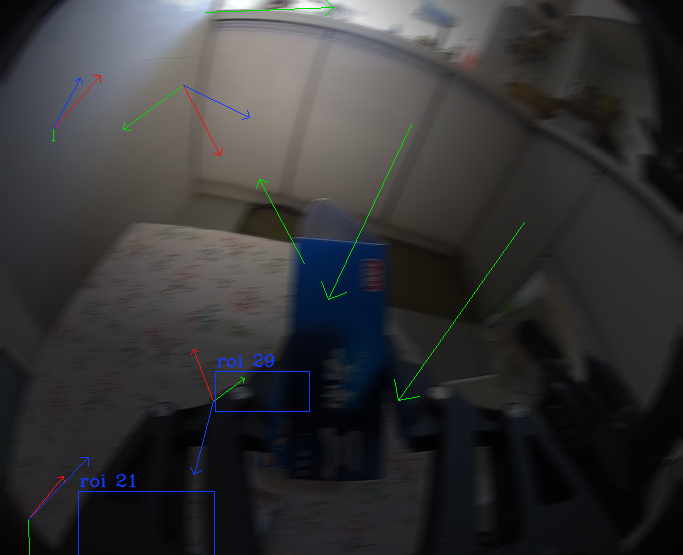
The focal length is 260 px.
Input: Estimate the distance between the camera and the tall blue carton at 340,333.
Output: 9.9 centimeters.
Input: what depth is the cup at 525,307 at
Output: 14.8 centimeters.
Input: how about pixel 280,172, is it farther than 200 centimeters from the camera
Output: No.
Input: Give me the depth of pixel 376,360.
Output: 9.8 centimeters.
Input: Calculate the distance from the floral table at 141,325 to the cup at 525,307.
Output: 43.7 centimeters.
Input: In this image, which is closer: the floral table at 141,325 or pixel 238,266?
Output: The floral table at 141,325.
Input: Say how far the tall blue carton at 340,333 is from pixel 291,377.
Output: 2.5 centimeters.
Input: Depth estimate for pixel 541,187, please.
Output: 66.0 centimeters.
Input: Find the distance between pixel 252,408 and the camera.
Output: 7.0 centimeters.
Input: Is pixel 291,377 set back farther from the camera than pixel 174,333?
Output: No.
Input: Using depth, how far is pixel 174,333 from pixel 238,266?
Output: 16.0 centimeters.
